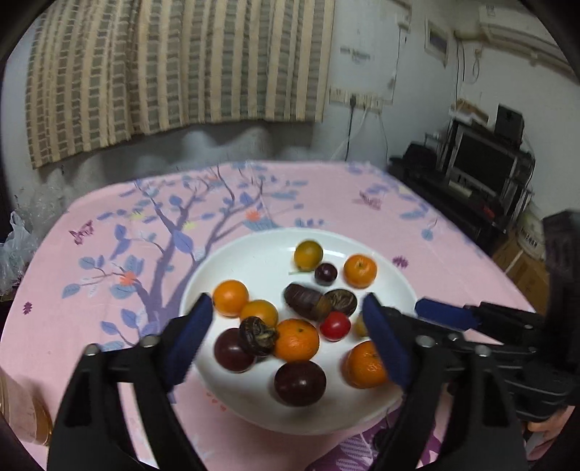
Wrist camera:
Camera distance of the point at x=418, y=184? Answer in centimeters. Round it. 104 centimeters
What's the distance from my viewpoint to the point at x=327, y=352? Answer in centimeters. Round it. 20 centimeters
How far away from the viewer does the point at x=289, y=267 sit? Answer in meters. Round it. 0.29 meters
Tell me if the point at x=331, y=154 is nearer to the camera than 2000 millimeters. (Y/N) Y
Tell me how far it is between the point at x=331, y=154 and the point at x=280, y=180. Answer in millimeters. 708 millimeters
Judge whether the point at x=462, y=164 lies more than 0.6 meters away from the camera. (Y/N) Y
